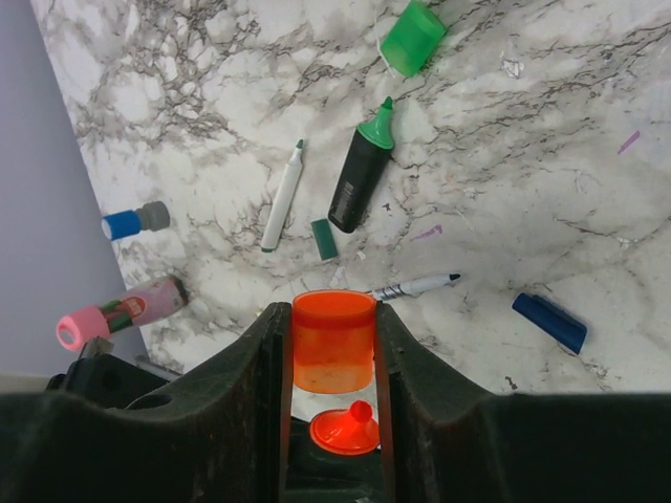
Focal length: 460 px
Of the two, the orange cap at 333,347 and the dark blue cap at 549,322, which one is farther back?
dark blue cap
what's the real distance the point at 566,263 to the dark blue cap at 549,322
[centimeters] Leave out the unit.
3.3
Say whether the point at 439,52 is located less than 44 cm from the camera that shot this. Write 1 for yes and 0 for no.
1
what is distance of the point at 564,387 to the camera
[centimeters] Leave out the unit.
25.5
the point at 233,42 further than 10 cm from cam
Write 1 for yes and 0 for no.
1
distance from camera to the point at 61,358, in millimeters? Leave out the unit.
676
